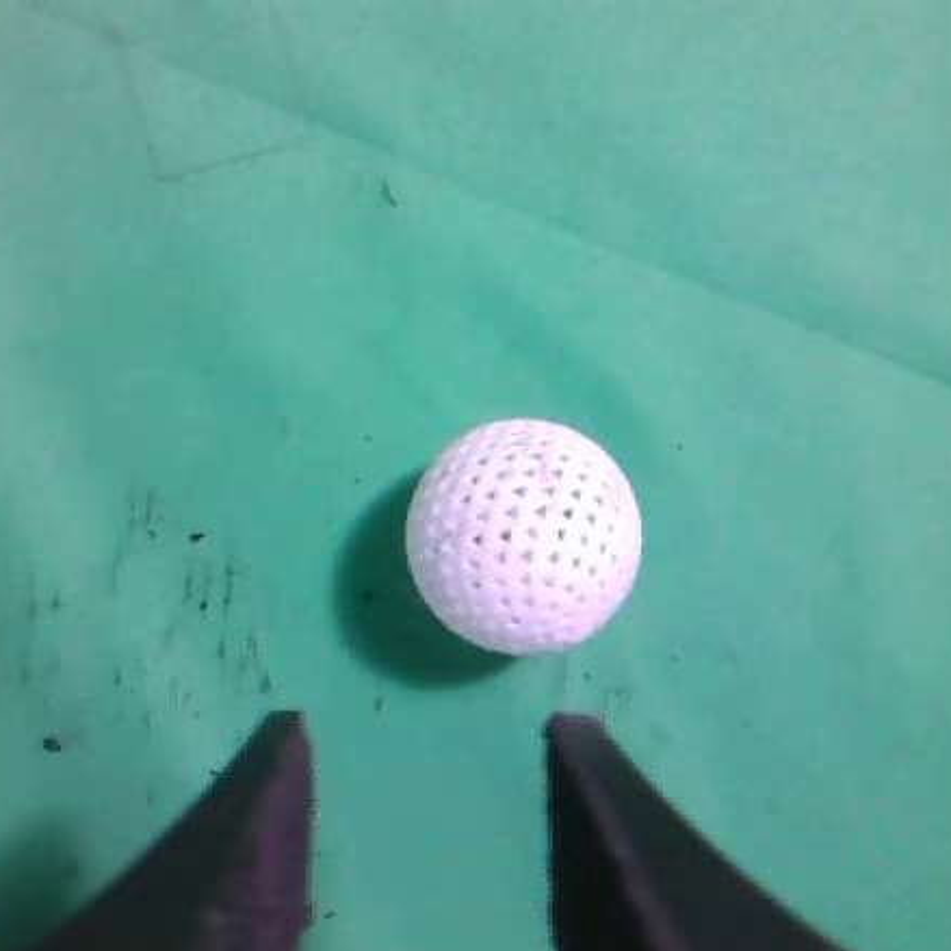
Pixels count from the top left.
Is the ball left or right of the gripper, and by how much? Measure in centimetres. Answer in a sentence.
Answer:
The side offset from the fingertips to the ball works out to 1.8 cm to the right.
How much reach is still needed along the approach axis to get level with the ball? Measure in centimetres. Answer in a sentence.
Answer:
The gripper's remaining advance to be level with the ball is 5.2 cm.
